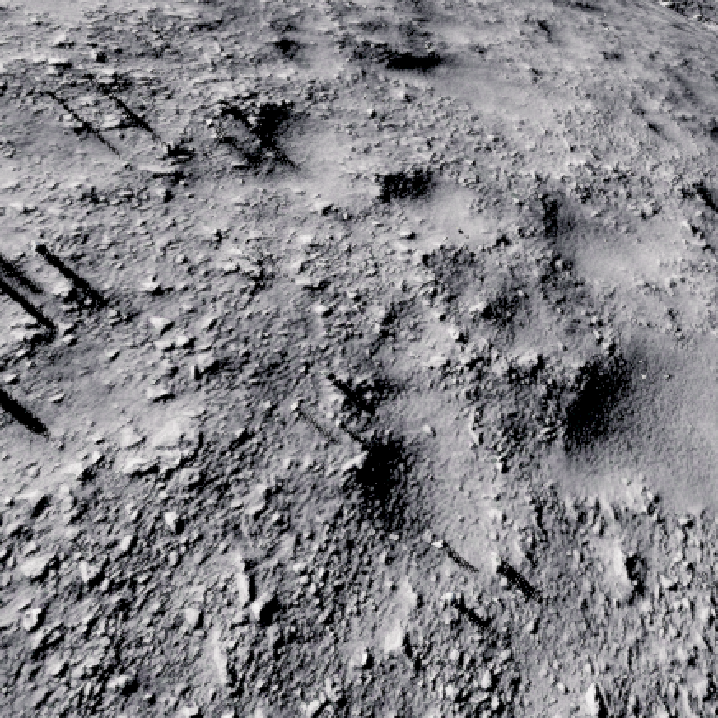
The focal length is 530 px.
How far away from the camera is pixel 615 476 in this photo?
94.8 inches

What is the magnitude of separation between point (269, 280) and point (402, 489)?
1264 mm

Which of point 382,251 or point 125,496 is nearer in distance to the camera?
point 125,496

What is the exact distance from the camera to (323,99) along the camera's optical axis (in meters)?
4.21

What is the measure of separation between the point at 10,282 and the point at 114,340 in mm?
509

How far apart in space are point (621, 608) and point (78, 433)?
84.8 inches

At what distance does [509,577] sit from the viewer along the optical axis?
6.40 ft

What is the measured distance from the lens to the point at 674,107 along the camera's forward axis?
6.61 m

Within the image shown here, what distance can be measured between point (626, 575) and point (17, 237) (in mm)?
3012

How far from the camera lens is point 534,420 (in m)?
2.52

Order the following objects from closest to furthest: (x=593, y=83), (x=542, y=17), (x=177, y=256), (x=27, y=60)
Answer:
1. (x=177, y=256)
2. (x=27, y=60)
3. (x=593, y=83)
4. (x=542, y=17)

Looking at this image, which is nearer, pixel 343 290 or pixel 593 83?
pixel 343 290

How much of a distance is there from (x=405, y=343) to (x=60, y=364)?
150cm

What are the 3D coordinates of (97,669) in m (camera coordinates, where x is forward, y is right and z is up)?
(1.48, -0.73, -0.88)

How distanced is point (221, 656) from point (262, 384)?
3.43 feet

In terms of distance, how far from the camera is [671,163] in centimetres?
530

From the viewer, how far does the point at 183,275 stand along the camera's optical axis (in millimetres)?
2564

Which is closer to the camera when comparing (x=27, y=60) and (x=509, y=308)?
(x=509, y=308)

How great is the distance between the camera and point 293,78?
432 cm

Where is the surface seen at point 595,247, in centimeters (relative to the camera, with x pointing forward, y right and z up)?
(380, 173, 80)

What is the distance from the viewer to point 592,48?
744cm

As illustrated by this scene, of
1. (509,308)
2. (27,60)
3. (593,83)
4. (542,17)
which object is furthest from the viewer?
(542,17)

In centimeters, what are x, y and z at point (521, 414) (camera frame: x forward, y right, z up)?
(252, 80, -27)
